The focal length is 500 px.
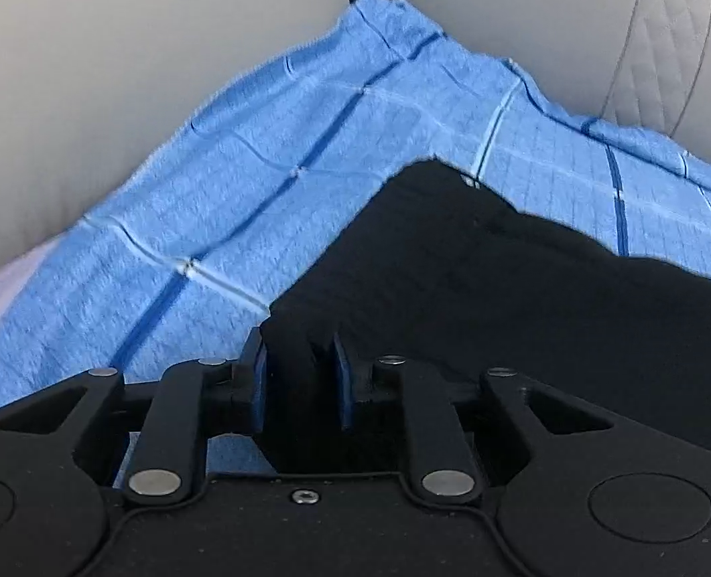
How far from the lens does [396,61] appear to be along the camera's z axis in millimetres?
417

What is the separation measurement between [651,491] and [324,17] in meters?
0.44

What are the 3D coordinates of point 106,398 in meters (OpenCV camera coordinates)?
(-0.044, 0.021, 0.082)

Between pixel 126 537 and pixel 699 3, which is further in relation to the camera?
pixel 699 3

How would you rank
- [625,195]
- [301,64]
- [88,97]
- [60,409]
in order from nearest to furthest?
[60,409] < [88,97] < [625,195] < [301,64]

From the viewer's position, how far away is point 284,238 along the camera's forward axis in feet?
0.79

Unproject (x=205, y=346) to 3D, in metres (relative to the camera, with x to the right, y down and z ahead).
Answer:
(-0.061, 0.025, 0.198)

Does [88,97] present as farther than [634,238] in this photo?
No

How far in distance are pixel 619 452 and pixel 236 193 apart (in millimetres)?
245

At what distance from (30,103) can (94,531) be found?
0.25 m

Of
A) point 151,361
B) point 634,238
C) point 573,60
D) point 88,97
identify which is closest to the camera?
point 151,361

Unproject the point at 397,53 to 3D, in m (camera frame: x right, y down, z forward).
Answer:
(0.043, -0.218, 0.433)

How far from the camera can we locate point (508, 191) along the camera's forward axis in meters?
0.30

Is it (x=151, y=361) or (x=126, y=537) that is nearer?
(x=126, y=537)

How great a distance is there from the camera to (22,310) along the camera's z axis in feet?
0.60

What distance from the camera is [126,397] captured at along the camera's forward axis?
8.9 centimetres

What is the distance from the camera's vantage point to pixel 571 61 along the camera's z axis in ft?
1.41

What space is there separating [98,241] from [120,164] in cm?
7.4

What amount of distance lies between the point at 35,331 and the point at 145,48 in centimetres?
19.8

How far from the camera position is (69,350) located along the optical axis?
183 millimetres

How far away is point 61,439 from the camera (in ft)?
0.21

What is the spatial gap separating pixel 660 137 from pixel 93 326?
1.624ft

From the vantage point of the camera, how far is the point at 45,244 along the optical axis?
0.23 meters
